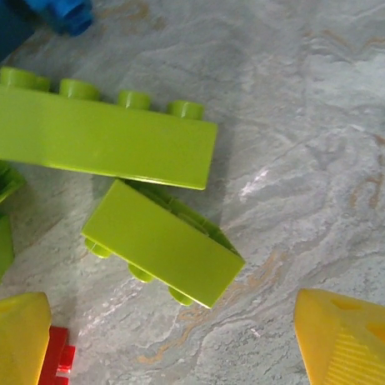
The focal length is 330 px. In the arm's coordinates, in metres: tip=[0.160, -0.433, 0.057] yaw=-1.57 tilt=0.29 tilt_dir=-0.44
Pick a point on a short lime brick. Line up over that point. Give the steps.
Short lime brick: pixel (162, 252)
Going straight down, the gripper lands at: (166, 290)
Error right in the picture: about -0.001 m
Error up in the picture: about 0.013 m
Picture right, in the arm's axes = (cos(yaw), sin(yaw)) = (cos(-1.57), sin(-1.57)) = (0.001, -1.000)
Picture up, in the arm's axes = (-sin(yaw), cos(yaw)) = (1.000, 0.001)
Move = error right * picture right + error up * picture up = -0.001 * (0.001, -1.000) + 0.013 * (1.000, 0.001) = (0.013, 0.001) m
Goal = tip + move = (0.160, -0.433) + (0.013, 0.001) = (0.173, -0.432) m
Distance to move = sqrt(0.013^2 + 0.001^2) = 0.013 m
Lined up to begin with (within 0.02 m)? 0.013 < 0.02, so yes
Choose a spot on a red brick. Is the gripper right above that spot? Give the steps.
Red brick: pixel (59, 361)
Going straight down, the gripper lands at: (166, 290)
Error right in the picture: about -0.039 m
Error up in the picture: about -0.037 m
Picture right, in the arm's axes = (cos(yaw), sin(yaw)) = (cos(-1.57), sin(-1.57)) = (0.001, -1.000)
Picture up, in the arm's axes = (-sin(yaw), cos(yaw)) = (1.000, 0.001)
Move = error right * picture right + error up * picture up = -0.039 * (0.001, -1.000) + (-0.037) * (1.000, 0.001) = (-0.037, 0.039) m
Goal = tip + move = (0.160, -0.433) + (-0.037, 0.039) = (0.123, -0.394) m
Distance to move = sqrt((-0.037)^2 + 0.039^2) = 0.054 m
Lined up (within 0.02 m)? 0.054 >= 0.02, so no
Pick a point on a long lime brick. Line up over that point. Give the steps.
Long lime brick: pixel (95, 139)
Going straight down, the gripper lands at: (166, 290)
Error right in the picture: about -0.020 m
Error up in the picture: about 0.048 m
Picture right, in the arm's axes = (cos(yaw), sin(yaw)) = (cos(-1.57), sin(-1.57)) = (0.001, -1.000)
Picture up, in the arm's axes = (-sin(yaw), cos(yaw)) = (1.000, 0.001)
Move = error right * picture right + error up * picture up = -0.020 * (0.001, -1.000) + 0.048 * (1.000, 0.001) = (0.048, 0.020) m
Goal = tip + move = (0.160, -0.433) + (0.048, 0.020) = (0.208, -0.413) m
Distance to move = sqrt(0.048^2 + 0.020^2) = 0.052 m
Lined up to begin with (within 0.02 m)? 0.052 >= 0.02, so no
